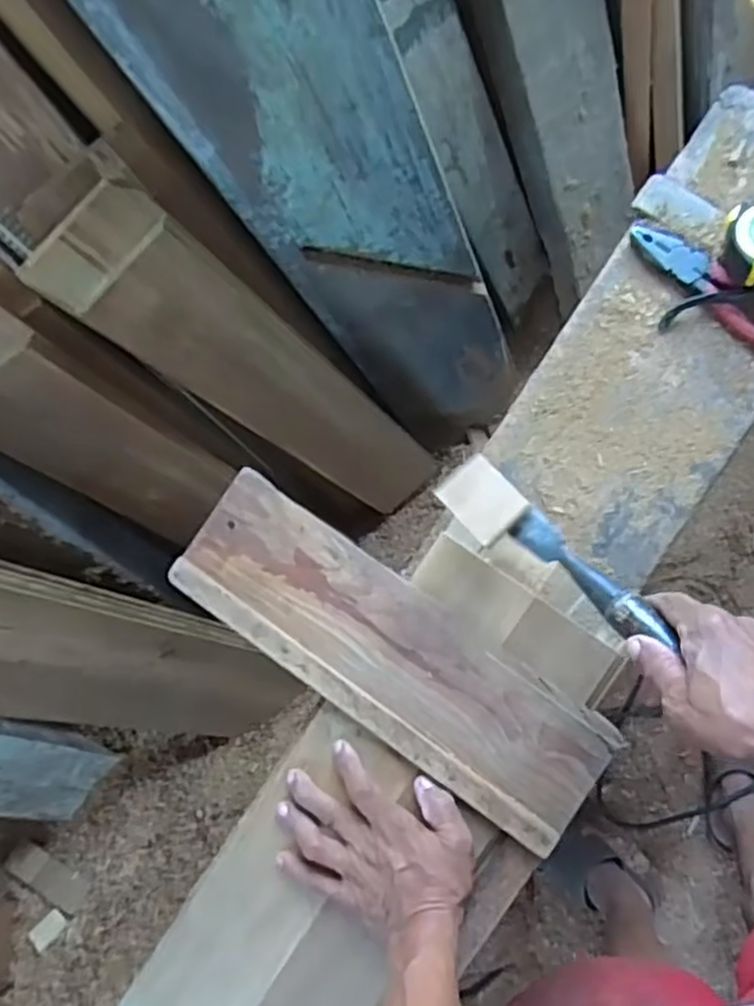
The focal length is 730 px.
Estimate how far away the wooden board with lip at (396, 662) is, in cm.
61.4
